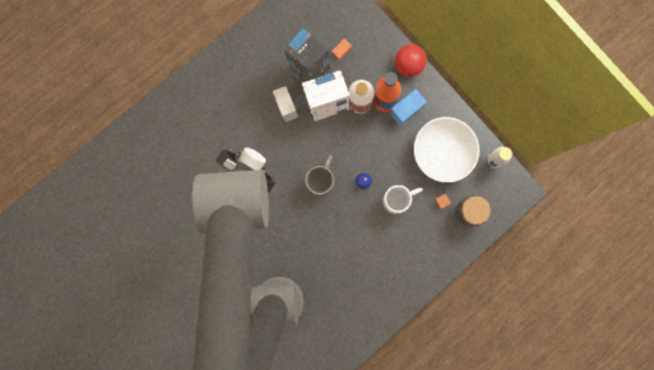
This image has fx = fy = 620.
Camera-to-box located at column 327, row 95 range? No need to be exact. roughly 1.5 m
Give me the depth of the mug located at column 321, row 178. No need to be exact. roughly 1.6 m
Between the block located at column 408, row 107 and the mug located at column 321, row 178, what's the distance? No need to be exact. roughly 0.3 m
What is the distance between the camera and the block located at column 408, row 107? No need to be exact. roughly 1.6 m
